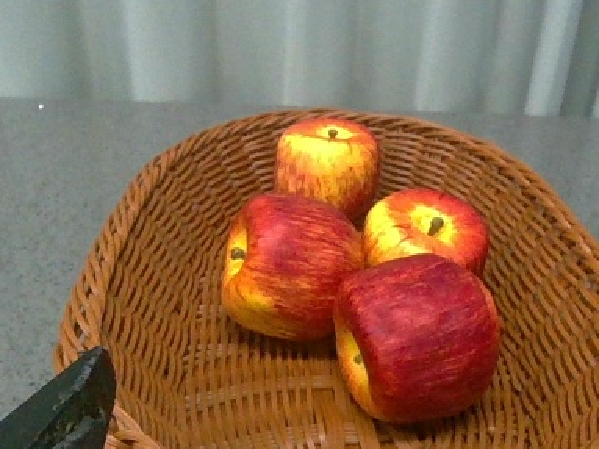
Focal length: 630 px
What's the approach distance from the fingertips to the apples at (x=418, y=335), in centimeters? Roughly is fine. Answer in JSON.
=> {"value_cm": 11}
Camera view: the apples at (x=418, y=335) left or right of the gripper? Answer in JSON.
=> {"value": "right"}
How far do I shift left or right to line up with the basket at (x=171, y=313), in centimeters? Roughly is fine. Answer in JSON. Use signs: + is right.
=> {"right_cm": -8}
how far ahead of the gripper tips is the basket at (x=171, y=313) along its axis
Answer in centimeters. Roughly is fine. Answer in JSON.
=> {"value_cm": 18}
